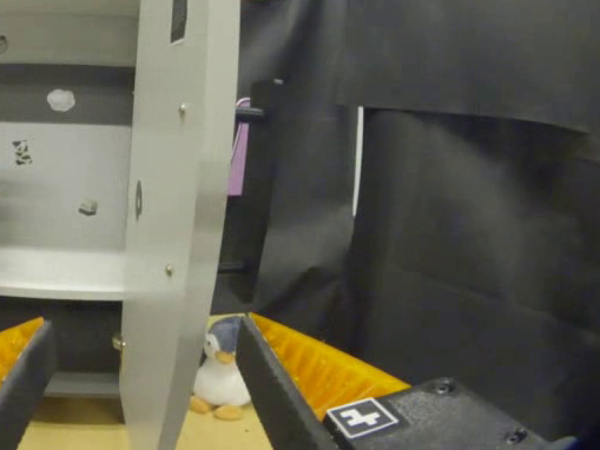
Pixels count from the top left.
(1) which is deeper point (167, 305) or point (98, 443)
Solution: Point (98, 443) is the farther one.
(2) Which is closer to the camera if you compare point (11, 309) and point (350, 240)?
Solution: Point (11, 309), I think.
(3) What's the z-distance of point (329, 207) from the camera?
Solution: It's about 114.6 centimetres away.
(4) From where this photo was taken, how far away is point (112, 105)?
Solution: The depth is 52.8 centimetres.
